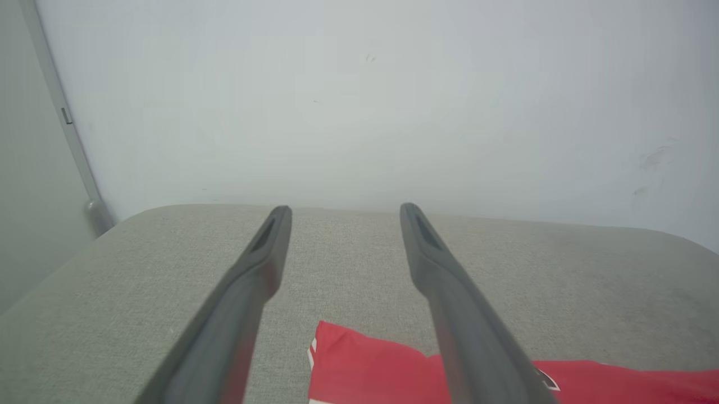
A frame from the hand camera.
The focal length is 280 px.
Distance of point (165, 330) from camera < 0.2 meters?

no

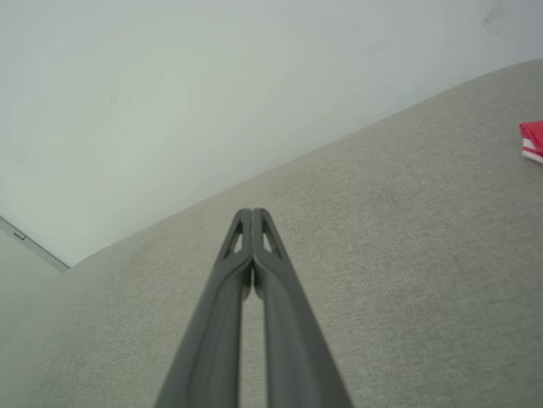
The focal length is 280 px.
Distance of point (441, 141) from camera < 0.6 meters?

yes

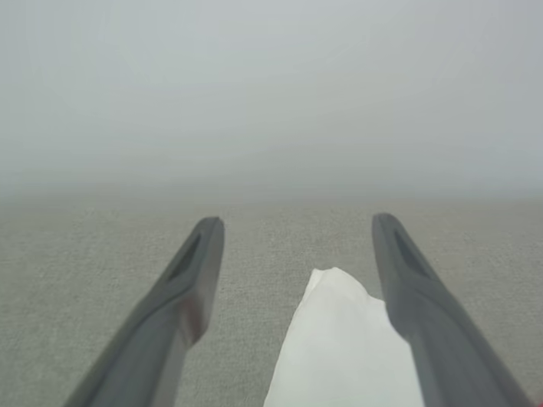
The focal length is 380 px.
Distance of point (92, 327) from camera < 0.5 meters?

yes

